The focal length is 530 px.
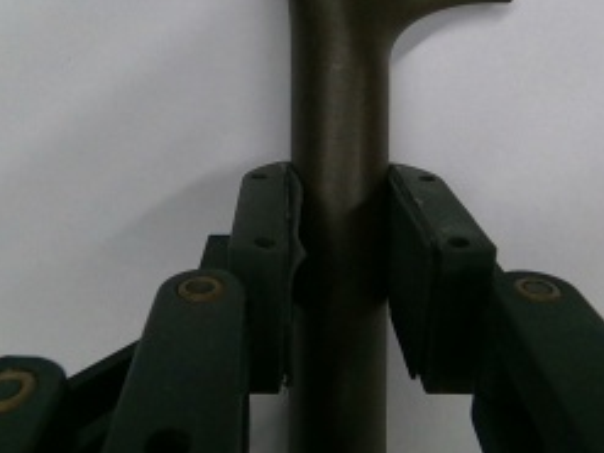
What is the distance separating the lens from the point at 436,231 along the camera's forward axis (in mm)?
76

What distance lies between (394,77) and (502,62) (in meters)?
0.023

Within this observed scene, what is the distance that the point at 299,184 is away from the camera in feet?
0.293

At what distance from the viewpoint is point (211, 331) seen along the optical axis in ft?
0.208

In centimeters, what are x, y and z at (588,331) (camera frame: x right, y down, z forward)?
(3.4, 1.2, 6.3)

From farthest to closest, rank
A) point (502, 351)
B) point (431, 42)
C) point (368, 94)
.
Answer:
point (431, 42), point (368, 94), point (502, 351)

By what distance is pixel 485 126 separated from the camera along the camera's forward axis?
0.360 feet

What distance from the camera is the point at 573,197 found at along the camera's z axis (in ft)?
0.364

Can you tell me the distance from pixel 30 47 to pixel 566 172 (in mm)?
114

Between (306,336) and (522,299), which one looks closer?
(522,299)

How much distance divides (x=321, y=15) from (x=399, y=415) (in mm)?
81

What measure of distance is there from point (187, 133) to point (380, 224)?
46 millimetres

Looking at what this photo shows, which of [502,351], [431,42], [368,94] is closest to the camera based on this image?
[502,351]

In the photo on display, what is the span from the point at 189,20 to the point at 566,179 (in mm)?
85

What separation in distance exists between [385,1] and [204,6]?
0.040 m

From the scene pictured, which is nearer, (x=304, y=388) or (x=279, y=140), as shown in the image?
(x=304, y=388)

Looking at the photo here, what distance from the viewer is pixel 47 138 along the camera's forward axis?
109mm

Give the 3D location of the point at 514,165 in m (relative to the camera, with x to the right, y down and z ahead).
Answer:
(0.045, -0.013, 0.110)

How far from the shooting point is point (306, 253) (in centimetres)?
9.1

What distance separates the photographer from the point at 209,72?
10.8 cm

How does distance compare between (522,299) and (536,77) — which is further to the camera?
(536,77)

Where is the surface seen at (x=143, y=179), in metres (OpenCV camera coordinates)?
(-0.033, -0.010, 0.110)

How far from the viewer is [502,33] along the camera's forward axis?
10.8cm
